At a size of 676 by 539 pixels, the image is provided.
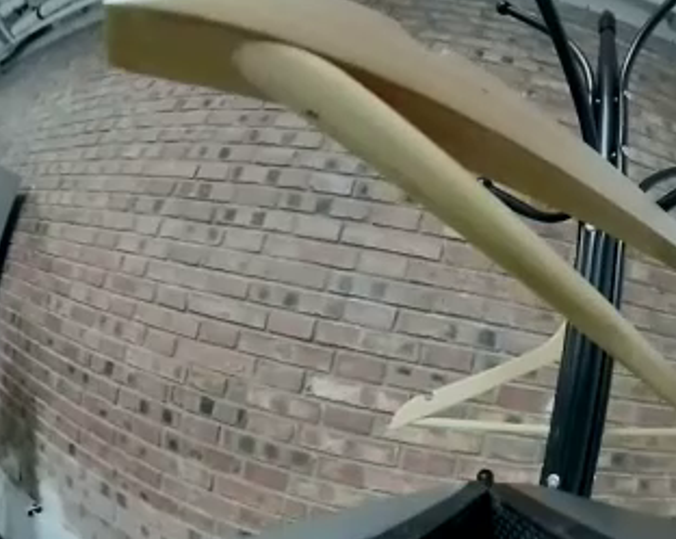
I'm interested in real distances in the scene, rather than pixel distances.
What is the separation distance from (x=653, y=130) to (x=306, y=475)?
51.17 inches

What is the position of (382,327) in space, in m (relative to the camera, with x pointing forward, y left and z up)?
(0.701, -0.091, -0.124)

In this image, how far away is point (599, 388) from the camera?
0.20 m

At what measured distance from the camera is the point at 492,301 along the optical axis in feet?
2.10

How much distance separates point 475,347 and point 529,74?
0.80m

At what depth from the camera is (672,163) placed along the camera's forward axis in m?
0.58

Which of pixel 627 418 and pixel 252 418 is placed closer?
pixel 627 418

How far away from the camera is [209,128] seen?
102.5cm

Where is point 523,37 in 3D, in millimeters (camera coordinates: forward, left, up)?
(837, -496, 766)

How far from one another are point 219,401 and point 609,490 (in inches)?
36.66

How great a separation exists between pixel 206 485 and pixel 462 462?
62.0 centimetres

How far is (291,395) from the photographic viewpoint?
28.47 inches

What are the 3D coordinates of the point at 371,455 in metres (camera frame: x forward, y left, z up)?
(0.634, -0.048, -0.390)

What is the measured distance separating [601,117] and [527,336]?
1.551 ft

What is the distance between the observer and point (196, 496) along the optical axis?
2.419ft

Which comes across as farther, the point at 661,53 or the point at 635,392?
the point at 661,53

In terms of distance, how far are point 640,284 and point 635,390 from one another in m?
0.26

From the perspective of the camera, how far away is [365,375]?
2.245 feet

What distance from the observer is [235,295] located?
0.83m

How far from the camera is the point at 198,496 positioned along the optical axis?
73.5 centimetres
